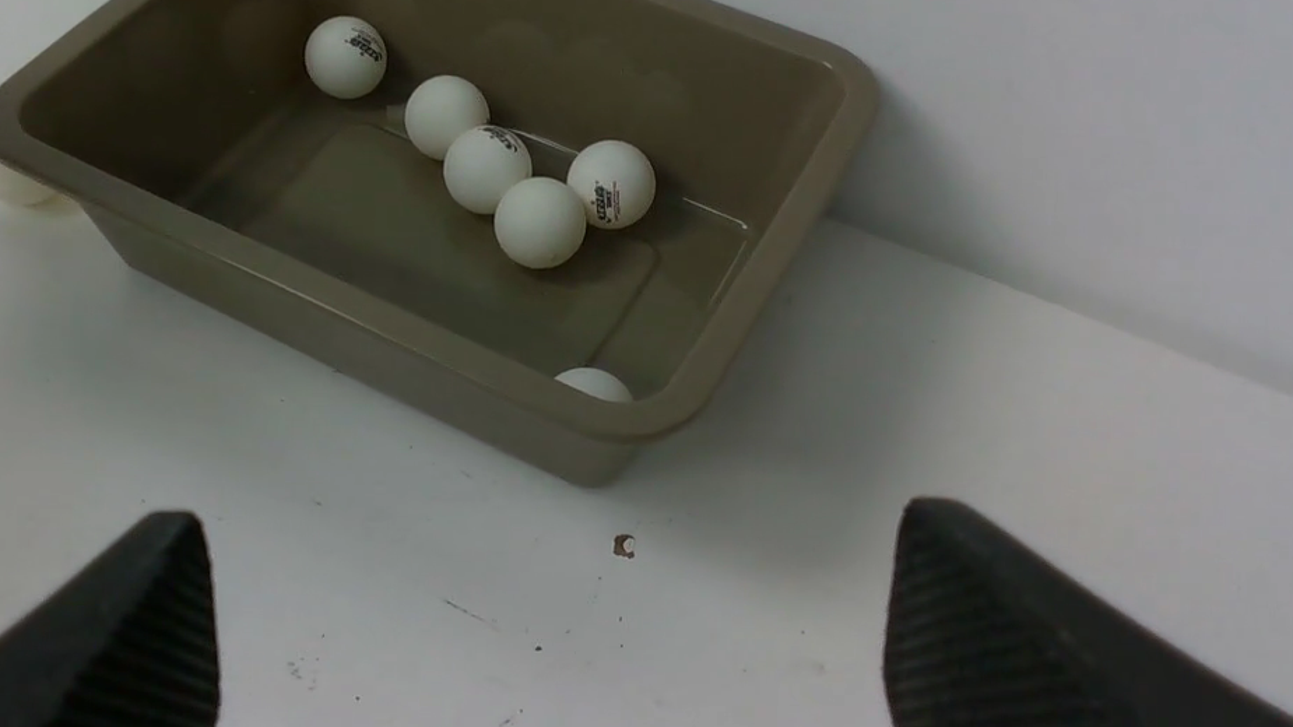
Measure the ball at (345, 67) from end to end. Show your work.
Physical span ≈ 3.9 cm
Edge pixels: (345, 17), (345, 98)
Span in pixels = 98 - 17 = 81 px
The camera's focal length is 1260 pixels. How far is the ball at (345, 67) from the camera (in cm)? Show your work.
Depth = focal length × physical span / span in pixels = 1260 × 3.9 / 81 = 60.7 cm
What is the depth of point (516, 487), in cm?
49.5
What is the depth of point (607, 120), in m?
0.60
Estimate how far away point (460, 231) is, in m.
0.58
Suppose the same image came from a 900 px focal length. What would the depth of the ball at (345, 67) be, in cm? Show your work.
Depth = focal length × physical span / span in pixels = 900 × 3.9 / 81 = 43.3 cm
